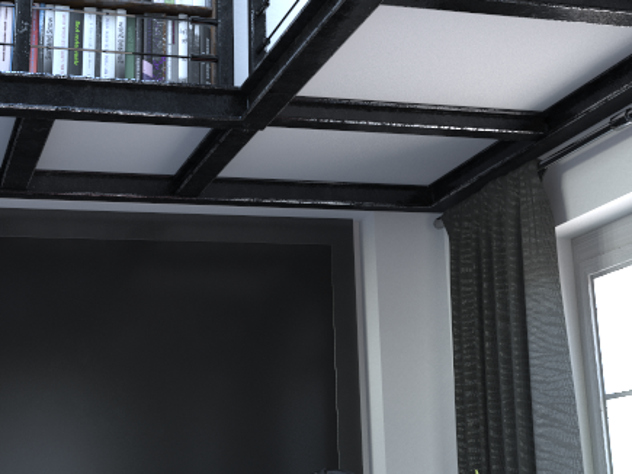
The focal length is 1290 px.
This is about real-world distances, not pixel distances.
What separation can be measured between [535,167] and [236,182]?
108 centimetres

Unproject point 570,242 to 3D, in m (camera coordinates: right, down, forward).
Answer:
(0.76, 0.01, 3.86)

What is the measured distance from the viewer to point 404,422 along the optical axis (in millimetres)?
4293

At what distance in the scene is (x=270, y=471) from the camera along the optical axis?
4250 mm

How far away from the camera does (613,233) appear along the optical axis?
362 cm

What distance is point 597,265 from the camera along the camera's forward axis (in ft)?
12.1

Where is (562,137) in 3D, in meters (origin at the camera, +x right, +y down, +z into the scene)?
(0.69, -0.28, 3.58)

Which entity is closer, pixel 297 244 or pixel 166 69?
pixel 166 69

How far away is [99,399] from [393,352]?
953 mm

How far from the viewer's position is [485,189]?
3896 mm

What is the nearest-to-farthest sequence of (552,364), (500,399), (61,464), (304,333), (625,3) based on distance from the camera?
(625,3)
(552,364)
(500,399)
(61,464)
(304,333)

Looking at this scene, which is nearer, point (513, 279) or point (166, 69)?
point (513, 279)

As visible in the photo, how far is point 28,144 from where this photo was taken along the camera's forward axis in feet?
11.5

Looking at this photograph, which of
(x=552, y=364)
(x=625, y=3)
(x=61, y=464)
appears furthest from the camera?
(x=61, y=464)

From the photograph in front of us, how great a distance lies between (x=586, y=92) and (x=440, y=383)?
1316 millimetres

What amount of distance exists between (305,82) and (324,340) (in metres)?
1.53

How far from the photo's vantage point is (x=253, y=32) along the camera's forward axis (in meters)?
3.33

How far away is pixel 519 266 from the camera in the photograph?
368 centimetres

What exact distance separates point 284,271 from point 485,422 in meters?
0.92

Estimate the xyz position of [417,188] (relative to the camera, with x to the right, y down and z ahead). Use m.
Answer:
(0.35, -0.17, 4.42)

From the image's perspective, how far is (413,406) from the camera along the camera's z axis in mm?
4313

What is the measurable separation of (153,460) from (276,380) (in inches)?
18.4

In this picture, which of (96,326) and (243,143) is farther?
(96,326)
